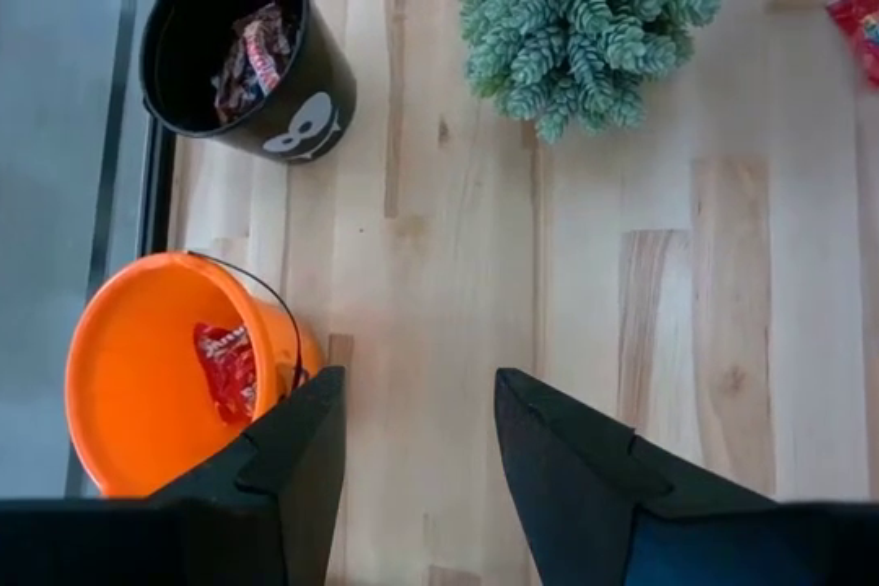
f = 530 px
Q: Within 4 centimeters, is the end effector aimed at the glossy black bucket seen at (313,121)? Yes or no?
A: No.
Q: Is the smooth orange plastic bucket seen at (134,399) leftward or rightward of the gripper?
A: left
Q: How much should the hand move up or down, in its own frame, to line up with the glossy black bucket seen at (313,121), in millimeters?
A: up by 45
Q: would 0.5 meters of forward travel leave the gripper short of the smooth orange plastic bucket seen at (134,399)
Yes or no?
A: No.
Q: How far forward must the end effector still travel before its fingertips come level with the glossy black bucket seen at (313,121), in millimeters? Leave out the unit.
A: 328
